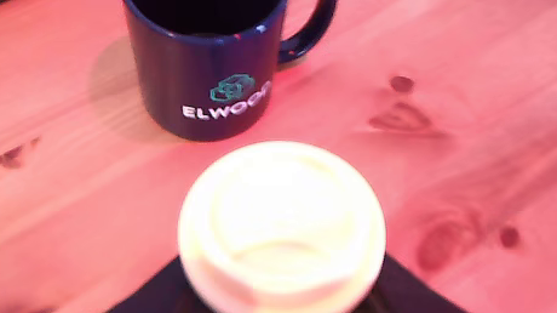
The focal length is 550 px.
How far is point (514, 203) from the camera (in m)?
0.317
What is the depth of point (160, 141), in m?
0.321
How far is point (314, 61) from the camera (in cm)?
35.9
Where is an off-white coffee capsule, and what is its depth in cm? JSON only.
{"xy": [282, 229], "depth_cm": 9.3}
